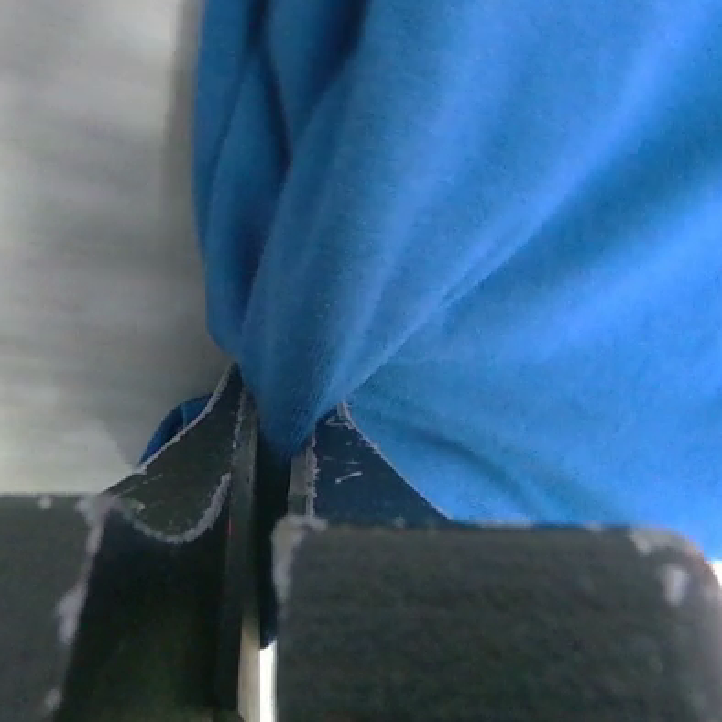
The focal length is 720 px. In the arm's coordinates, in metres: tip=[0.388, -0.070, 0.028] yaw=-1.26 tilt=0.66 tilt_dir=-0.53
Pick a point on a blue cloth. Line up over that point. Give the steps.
Blue cloth: at (552, 121)
Spot straight below the gripper: (257, 339)
Gap right in the image ~ 0.061 m
Gap up in the image ~ 0.047 m
Image right, in the arm's axes = (cos(yaw), sin(yaw)) = (cos(-1.26), sin(-1.26)) = (0.306, -0.952)
Image up, in the arm's axes = (-sin(yaw), cos(yaw)) = (0.952, 0.306)
Move = gap right * image right + gap up * image up = 0.061 * (0.306, -0.952) + 0.047 * (0.952, 0.306) = (0.063, -0.044) m
Goal = tip + move = (0.388, -0.070) + (0.063, -0.044) = (0.451, -0.114) m
Distance to move = sqrt(0.063**2 + (-0.044)**2) = 0.077 m
Already lined up (within 0.02 m)? 0.077 >= 0.02, so no
